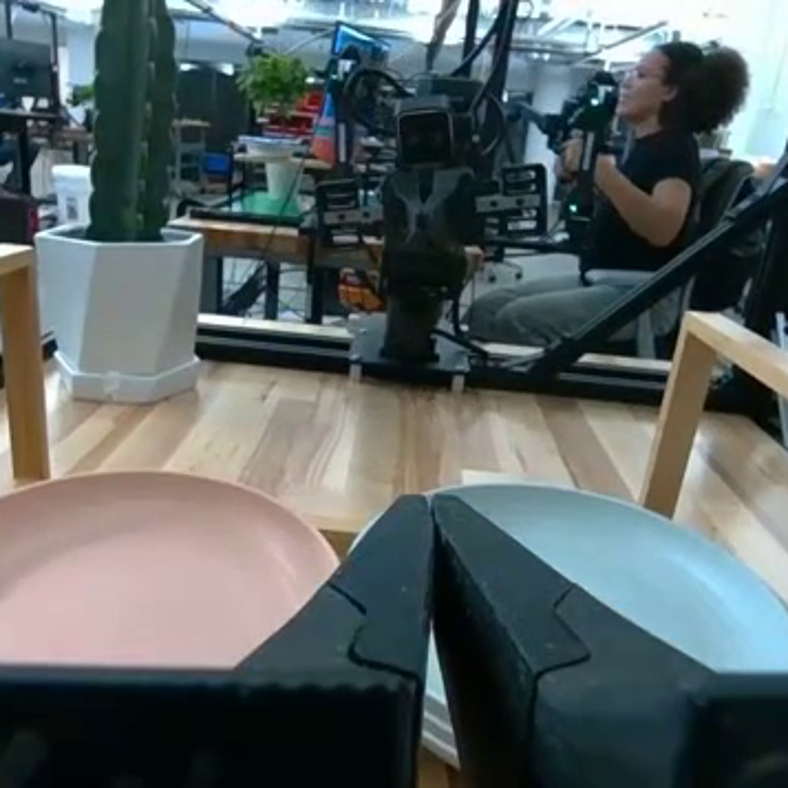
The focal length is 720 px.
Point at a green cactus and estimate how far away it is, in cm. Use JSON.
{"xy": [133, 133], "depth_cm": 58.1}
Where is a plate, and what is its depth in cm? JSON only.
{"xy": [658, 572], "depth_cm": 37.0}
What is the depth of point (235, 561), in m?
0.377
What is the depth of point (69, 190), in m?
4.447
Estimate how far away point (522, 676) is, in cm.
6.2
